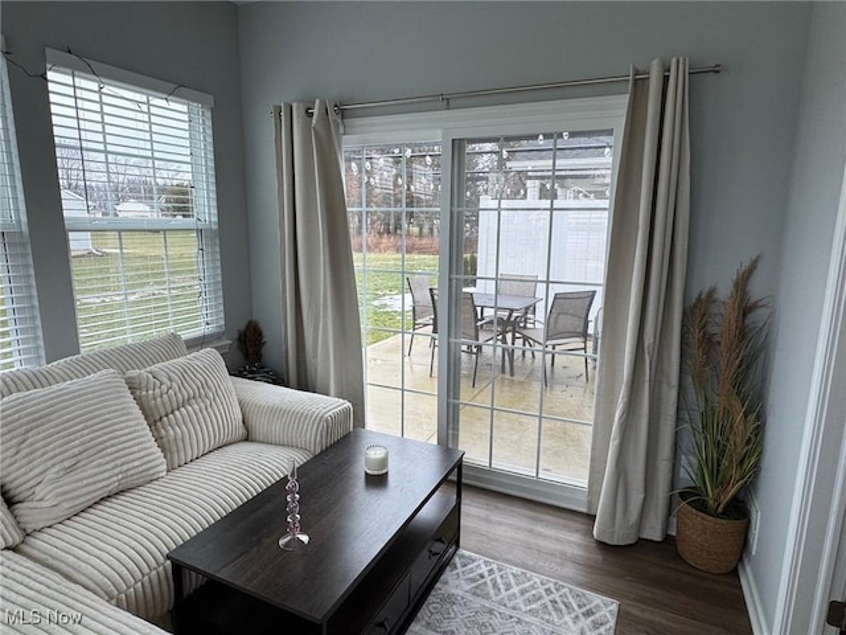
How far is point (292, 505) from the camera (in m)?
1.627
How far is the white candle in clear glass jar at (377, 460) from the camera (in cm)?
203.5
